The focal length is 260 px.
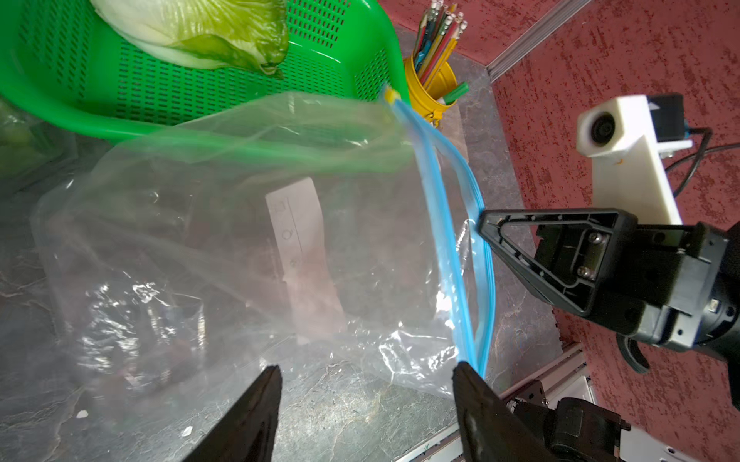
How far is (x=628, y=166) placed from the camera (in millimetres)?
174

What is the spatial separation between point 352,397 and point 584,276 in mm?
284

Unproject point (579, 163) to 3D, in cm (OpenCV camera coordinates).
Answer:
(50.6, -14.6, 62.0)

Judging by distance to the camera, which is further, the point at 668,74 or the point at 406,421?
the point at 668,74

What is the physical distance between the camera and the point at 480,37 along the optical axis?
26.18 inches

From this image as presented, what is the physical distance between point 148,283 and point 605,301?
1.213 ft

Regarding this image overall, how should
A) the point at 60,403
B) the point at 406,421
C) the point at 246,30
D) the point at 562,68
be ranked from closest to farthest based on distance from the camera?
the point at 60,403
the point at 246,30
the point at 406,421
the point at 562,68

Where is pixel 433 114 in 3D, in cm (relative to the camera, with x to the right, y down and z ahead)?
(9.9, -16.1, 39.1)

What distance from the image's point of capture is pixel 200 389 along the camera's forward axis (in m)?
0.255

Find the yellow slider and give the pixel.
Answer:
[391,95]

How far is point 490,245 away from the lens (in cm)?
17.5

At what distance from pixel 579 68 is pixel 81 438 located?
0.982 meters

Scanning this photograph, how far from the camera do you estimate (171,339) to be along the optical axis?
0.253 metres

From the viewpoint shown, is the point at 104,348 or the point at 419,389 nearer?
the point at 104,348

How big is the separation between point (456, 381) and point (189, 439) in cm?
28.2

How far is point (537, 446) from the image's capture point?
61 millimetres

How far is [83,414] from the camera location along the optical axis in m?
0.214

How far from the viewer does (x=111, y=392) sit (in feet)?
0.737
